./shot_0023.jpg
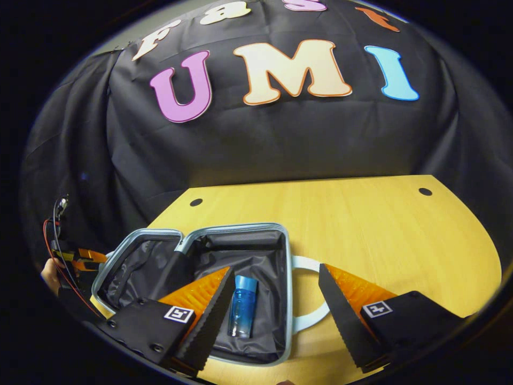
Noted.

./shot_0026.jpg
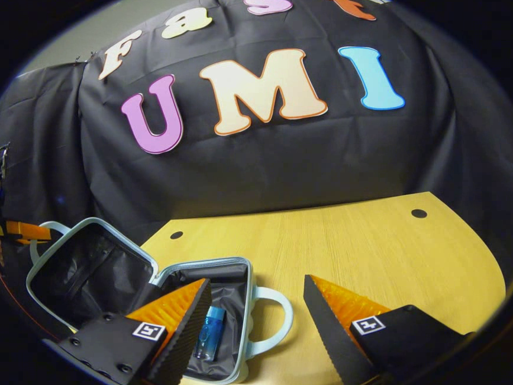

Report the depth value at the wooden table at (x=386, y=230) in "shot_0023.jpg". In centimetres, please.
34 cm
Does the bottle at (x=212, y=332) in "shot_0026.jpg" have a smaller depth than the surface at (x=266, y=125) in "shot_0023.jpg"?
yes
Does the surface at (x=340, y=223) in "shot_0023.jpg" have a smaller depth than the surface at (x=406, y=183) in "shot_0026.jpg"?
yes
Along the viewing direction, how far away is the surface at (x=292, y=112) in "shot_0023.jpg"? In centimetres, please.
53 cm
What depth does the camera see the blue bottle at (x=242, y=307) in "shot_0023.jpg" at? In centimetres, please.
23 cm
